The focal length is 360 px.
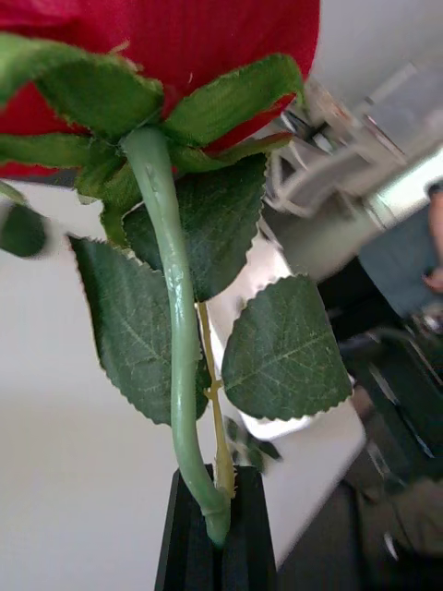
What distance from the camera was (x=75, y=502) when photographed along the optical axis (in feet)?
1.391

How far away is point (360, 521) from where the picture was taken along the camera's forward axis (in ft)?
6.580

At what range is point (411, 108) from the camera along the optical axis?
3523 mm

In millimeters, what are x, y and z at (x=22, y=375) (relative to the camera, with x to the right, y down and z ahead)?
(-248, 100, 452)

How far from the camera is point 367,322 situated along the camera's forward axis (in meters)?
1.614

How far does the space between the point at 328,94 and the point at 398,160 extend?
2.558 metres

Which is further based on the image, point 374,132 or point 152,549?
point 374,132

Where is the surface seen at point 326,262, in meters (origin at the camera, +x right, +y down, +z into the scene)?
(1.069, -0.331, 3.630)

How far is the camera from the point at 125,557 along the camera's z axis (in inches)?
17.02

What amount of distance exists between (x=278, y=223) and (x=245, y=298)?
8.345 ft

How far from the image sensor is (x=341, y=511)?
76.27 inches

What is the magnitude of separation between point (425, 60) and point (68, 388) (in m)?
3.763

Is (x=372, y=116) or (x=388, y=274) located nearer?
(x=388, y=274)

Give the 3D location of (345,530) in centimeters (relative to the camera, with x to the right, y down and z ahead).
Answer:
(66.3, 123.8, 188.5)

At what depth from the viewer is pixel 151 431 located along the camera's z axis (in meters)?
0.539

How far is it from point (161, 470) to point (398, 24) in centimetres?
345.7

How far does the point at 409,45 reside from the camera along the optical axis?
2950 mm

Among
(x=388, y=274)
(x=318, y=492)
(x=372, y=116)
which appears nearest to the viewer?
(x=318, y=492)

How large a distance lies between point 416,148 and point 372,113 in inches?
61.16

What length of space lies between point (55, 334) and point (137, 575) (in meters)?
0.322

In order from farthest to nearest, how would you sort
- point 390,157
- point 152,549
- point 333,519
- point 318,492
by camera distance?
1. point 390,157
2. point 333,519
3. point 318,492
4. point 152,549

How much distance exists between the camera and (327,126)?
252.3 cm

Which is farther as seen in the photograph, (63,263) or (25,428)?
(63,263)
